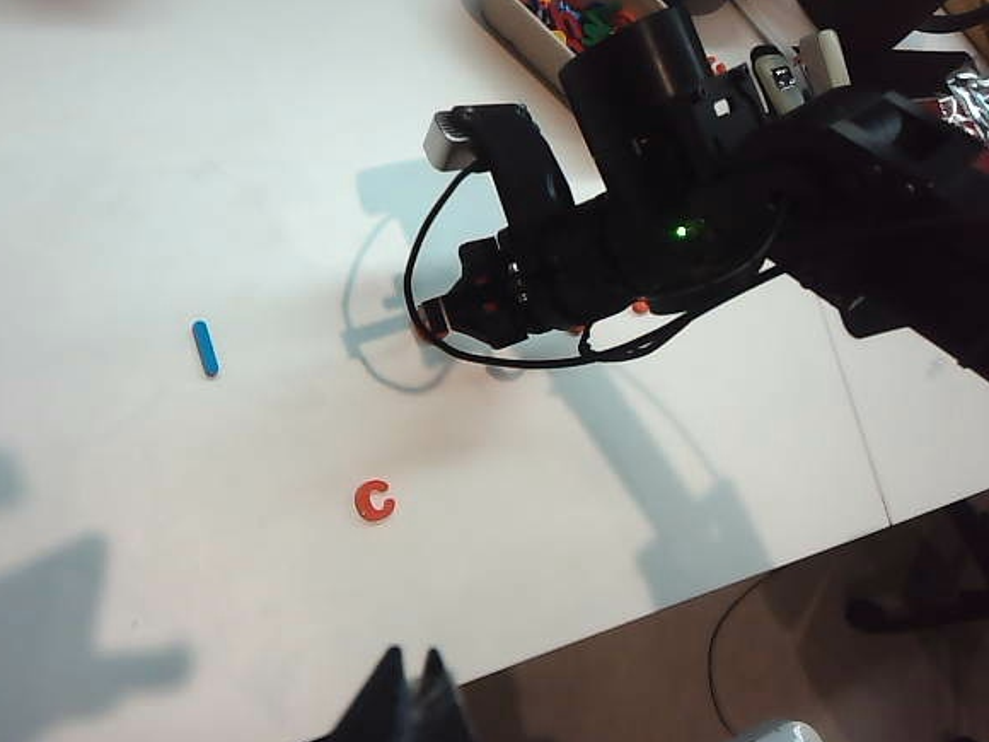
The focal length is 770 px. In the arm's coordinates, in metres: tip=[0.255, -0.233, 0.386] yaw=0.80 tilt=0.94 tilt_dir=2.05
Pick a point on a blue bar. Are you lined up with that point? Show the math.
Blue bar: pixel (205, 345)
Going straight down, the gripper lands at: (182, 663)
Offset right in the image ~ -0.015 m (as if seen from straight overhead; perspective puts the point's pixel right of the landing spot)
Offset up in the image ~ 0.166 m
Image right, in the arm's axes = (cos(yaw), sin(yaw)) = (cos(0.80), sin(0.80)) = (0.697, 0.717)
Image up, in the arm's axes = (-sin(yaw), cos(yaw)) = (-0.717, 0.697)
Move = offset right * image right + offset up * image up = -0.015 * (0.697, 0.717) + 0.166 * (-0.717, 0.697) = (-0.129, 0.105) m
Goal = tip + move = (0.255, -0.233) + (-0.129, 0.105) = (0.126, -0.128) m
Length of the move = sqrt((-0.129)**2 + 0.105**2) = 0.166 m
Lined up (within 0.02 m)? 0.166 >= 0.02, so no
